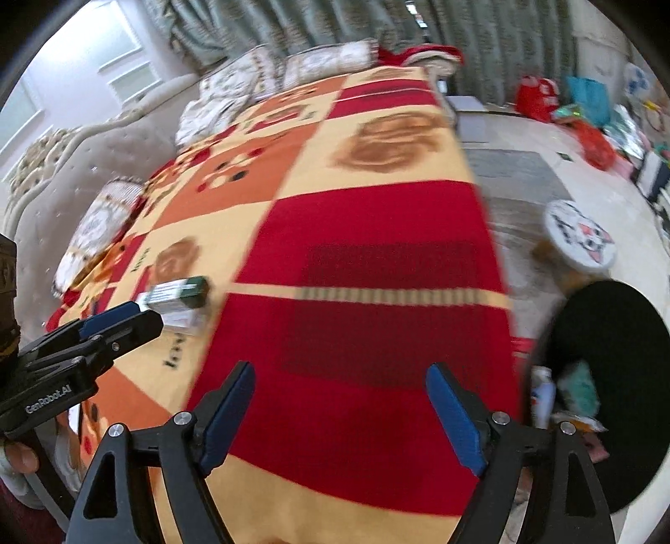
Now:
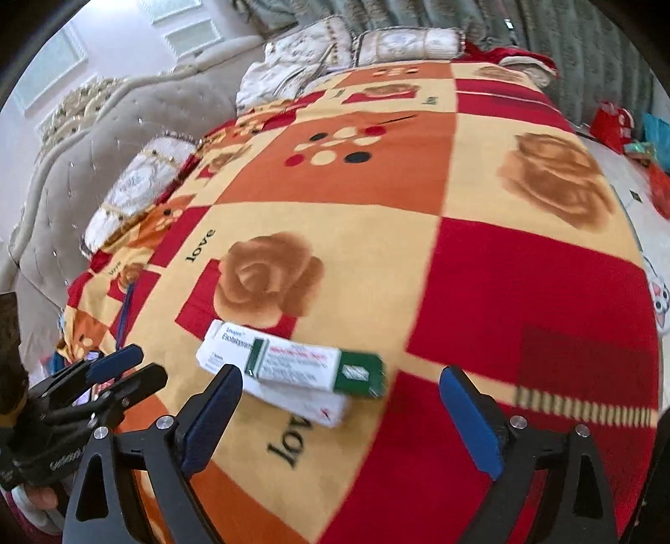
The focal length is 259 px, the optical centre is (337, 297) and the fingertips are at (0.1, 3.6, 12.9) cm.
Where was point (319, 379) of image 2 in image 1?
[172, 295]
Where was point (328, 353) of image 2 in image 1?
[179, 282]
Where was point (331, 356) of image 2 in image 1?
[180, 282]
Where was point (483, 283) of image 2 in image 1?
[287, 232]
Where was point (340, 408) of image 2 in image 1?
[192, 316]
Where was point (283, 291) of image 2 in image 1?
[180, 270]
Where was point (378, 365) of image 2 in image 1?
[200, 281]
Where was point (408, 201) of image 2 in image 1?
[257, 197]
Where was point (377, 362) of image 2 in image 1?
[200, 279]
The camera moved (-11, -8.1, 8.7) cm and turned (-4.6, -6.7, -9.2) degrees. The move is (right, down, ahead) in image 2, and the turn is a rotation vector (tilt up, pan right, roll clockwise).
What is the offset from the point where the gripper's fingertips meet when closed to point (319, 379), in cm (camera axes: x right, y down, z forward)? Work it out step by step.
Match in image 1: (172, 295)
Lens distortion: too large to triangulate
Depth by eye ≈ 12.5 cm
Right of the camera = (x - centre x) * depth / focal length = (319 - 337) * 12.5 / 259 = -0.9 cm
Down from the camera = (y - centre y) * depth / focal length = (379 - 297) * 12.5 / 259 = 4.0 cm
From the fingertips = (right, down, depth) - fingertips = (-0.9, 4.0, 12.5) - (0.1, 3.6, 12.9) = (-1.0, 0.4, -0.4) cm
Would closing now pinch that exact spot? yes
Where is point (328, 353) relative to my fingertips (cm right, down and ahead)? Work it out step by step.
Match in image 1: (179, 282)
Lens distortion: too large to triangulate
Depth by eye ≈ 13.1 cm
Right of the camera = (x - centre x) * depth / focal length = (328 - 337) * 13.1 / 259 = -0.5 cm
Down from the camera = (y - centre y) * depth / focal length = (353 - 297) * 13.1 / 259 = 2.8 cm
From the fingertips = (right, down, depth) - fingertips = (-0.5, 2.8, 13.1) - (0.1, 3.6, 12.9) = (-0.6, -0.8, 0.2) cm
Would closing now pinch that exact spot? yes
